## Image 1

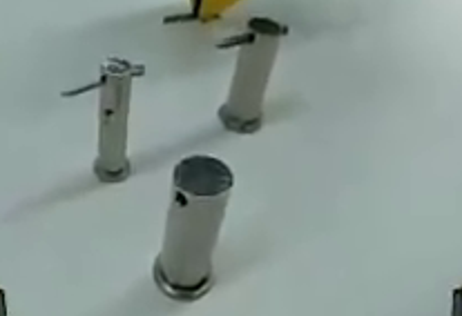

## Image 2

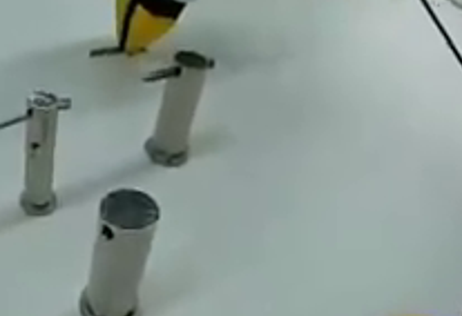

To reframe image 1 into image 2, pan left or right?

right

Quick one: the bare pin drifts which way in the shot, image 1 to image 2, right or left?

left

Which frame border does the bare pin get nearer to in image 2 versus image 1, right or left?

left

